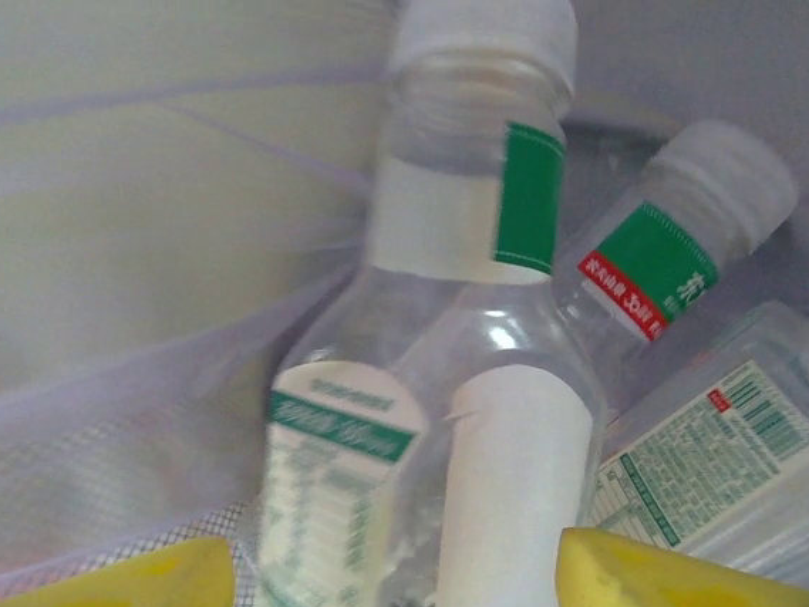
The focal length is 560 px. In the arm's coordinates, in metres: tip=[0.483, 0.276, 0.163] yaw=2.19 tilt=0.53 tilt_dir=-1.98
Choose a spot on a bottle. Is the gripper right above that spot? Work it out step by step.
Bottle: at (614, 270)
Spot straight below the gripper: (492, 431)
Error right in the image ≈ 0.046 m
Error up in the image ≈ 0.057 m
Image right, in the arm's axes = (cos(yaw), sin(yaw)) = (cos(2.19), sin(2.19)) = (-0.580, 0.814)
Image up, in the arm's axes = (-sin(yaw), cos(yaw)) = (-0.814, -0.580)
Move = error right × image right + error up × image up = 0.046 × (-0.580, 0.814) + 0.057 × (-0.814, -0.580) = (-0.073, 0.004) m
Target = tip + move = (0.483, 0.276) + (-0.073, 0.004) = (0.410, 0.280) m
Distance to move = √((-0.073)² + 0.004²) = 0.073 m
Lined up (within 0.02 m)? 0.073 ≥ 0.02, so no
